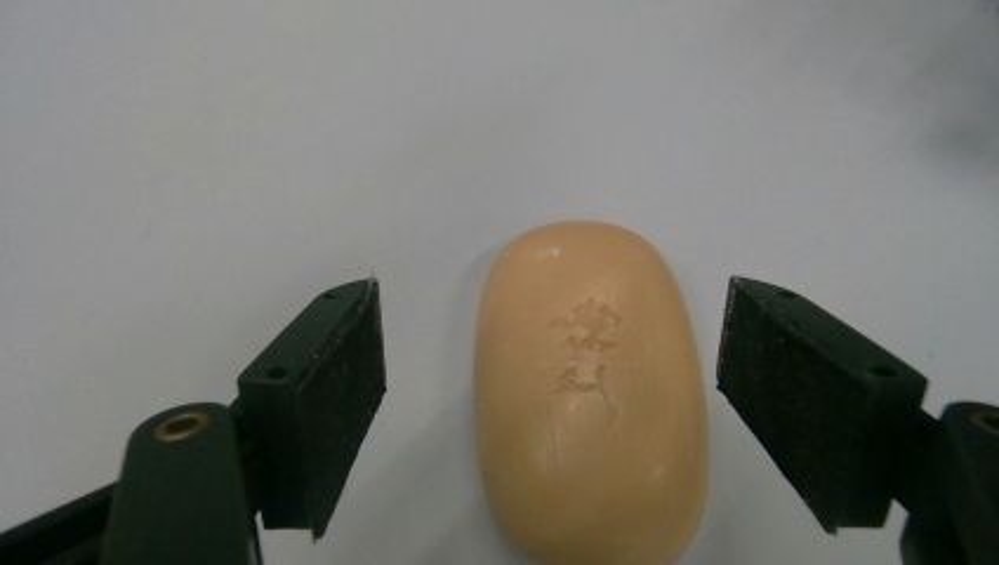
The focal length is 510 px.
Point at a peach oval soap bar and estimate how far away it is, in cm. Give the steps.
Location: (592, 389)
Opposite edges: (474, 393), (700, 393)
Size in the image = 700 - 474 = 226 px
Actual size ~ 5.6 cm
Distance from the camera = focal length * actual size / size in the image = 510 * 5.6 / 226 = 12.6 cm
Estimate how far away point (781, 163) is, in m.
0.177
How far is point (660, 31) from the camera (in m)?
0.212
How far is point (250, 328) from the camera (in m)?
0.160
